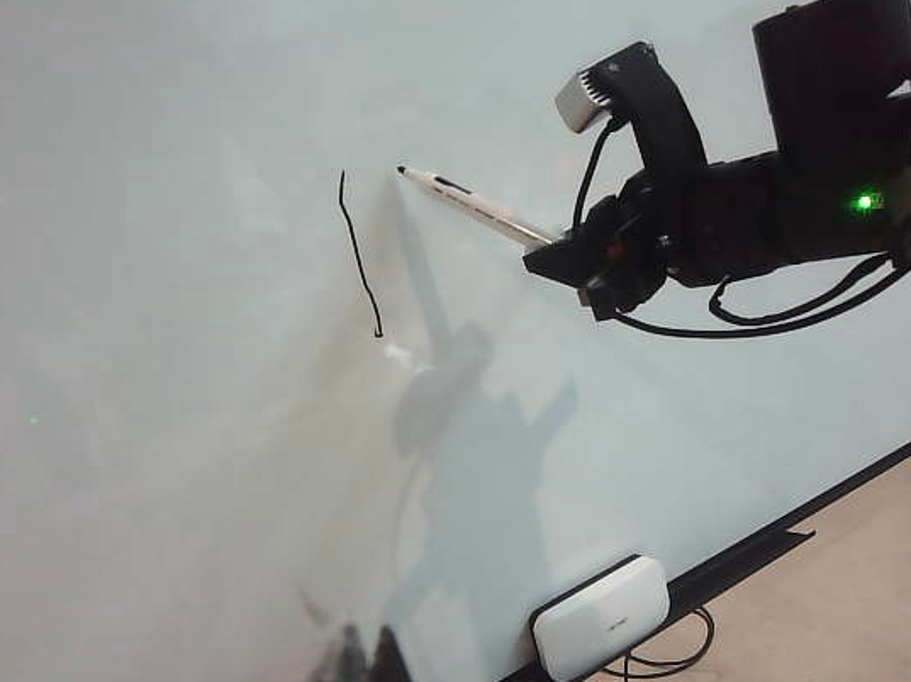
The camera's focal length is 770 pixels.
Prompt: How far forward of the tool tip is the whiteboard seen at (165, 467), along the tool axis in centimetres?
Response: Projected onto the approach axis, the distance from the fingertips to the whiteboard comes to 32.7cm.

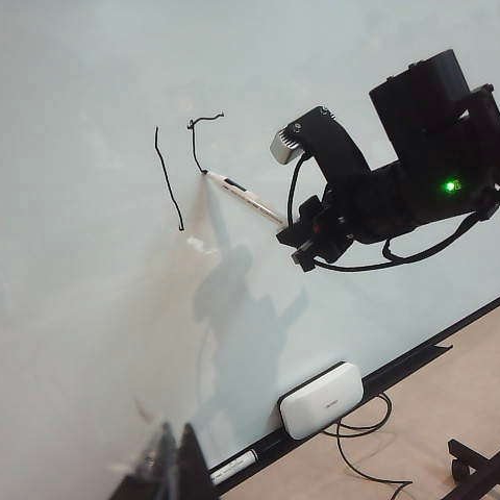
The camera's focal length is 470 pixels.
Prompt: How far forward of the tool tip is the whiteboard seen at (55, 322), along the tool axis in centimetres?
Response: Projected onto the approach axis, the distance from the fingertips to the whiteboard comes to 33.0cm.

